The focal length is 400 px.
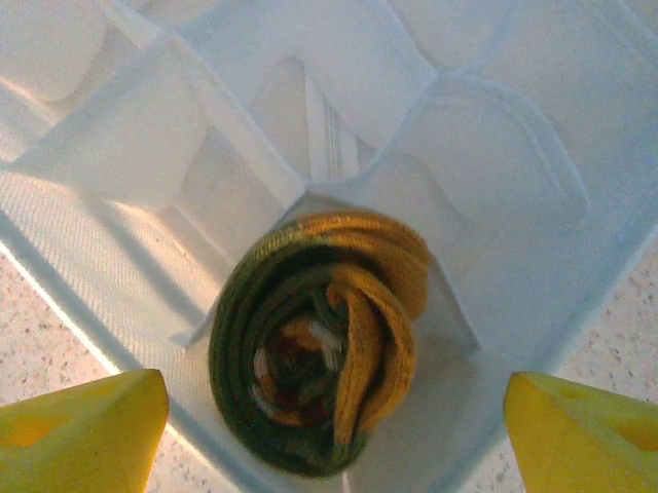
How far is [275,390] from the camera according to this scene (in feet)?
0.40

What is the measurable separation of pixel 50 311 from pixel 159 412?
0.15 m

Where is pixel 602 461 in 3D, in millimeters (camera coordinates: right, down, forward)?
(42, 33, 61)

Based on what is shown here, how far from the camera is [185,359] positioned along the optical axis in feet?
0.39

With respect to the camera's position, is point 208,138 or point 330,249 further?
point 208,138

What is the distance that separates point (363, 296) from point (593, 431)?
0.06m

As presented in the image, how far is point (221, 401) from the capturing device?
0.363ft

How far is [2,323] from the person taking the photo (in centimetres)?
20.2

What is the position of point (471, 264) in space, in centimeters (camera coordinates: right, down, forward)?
(7.1, 0.9, 19.9)

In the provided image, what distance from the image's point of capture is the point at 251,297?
0.379 feet

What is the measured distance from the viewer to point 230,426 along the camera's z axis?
109 mm

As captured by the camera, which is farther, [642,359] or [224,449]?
[642,359]

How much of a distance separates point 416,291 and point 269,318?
46 millimetres

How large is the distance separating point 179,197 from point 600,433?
0.20 metres

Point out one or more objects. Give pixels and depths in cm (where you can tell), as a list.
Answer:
- olive sock (320,344): 11.7 cm
- white divider box (135,144)

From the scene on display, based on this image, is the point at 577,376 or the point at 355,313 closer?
the point at 355,313

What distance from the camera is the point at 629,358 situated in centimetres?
21.9

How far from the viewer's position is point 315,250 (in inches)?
4.45
